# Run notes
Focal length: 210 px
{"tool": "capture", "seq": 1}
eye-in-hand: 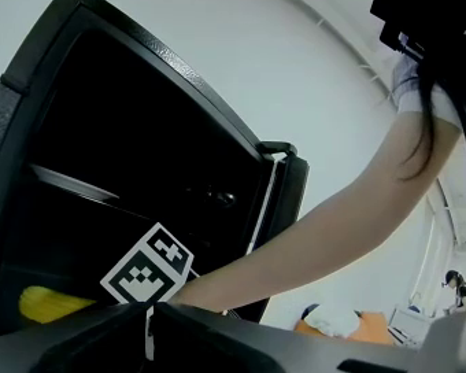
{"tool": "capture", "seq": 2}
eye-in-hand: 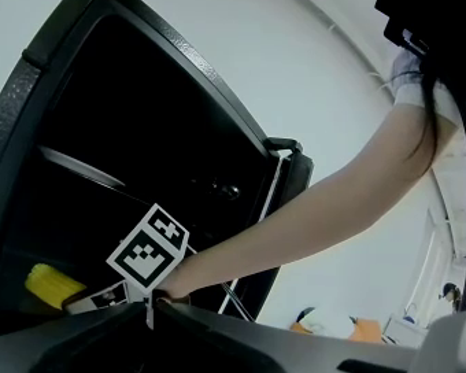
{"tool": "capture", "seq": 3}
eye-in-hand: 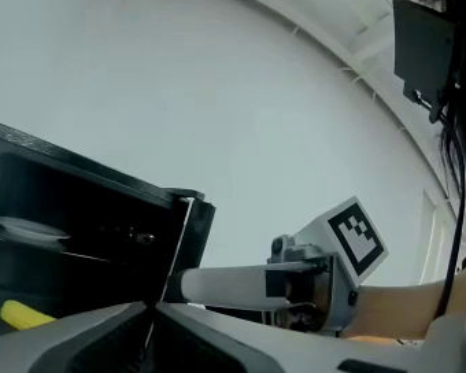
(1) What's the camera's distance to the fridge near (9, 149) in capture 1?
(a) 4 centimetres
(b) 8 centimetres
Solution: b
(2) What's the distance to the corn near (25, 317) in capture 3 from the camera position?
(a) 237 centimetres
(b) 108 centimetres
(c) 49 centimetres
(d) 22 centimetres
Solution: d
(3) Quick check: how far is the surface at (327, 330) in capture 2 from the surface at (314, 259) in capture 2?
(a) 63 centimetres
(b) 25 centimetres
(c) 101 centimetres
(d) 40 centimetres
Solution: a
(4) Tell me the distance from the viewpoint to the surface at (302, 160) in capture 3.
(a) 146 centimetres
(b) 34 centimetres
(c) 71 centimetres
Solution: a
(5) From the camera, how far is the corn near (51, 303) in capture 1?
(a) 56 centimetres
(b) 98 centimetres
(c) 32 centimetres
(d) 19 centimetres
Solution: d
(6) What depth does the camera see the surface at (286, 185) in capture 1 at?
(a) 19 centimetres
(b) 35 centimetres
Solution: b
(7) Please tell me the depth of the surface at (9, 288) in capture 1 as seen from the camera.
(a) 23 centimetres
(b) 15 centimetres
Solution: a
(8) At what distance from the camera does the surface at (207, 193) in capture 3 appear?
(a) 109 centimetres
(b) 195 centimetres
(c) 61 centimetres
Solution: a
